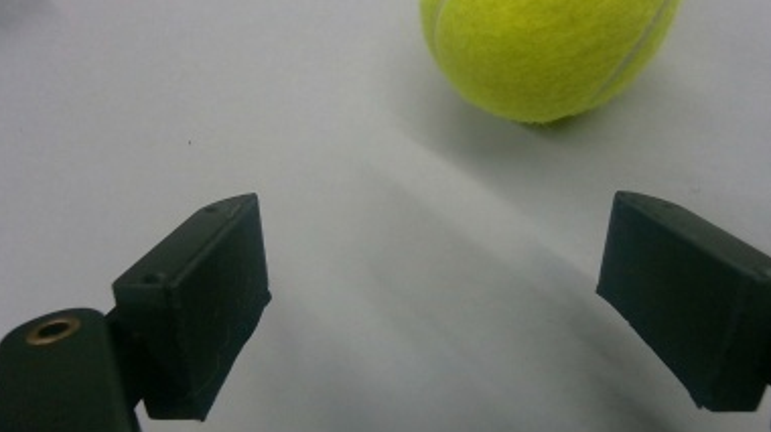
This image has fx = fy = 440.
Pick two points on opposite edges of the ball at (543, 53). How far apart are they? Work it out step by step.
True size ~ 5.4 cm
Endpoints: (431, 53), (654, 53)
Size in pixels = 654 - 431 = 223 px
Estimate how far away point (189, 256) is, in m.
0.072
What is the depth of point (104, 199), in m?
0.174
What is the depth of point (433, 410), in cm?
11.7
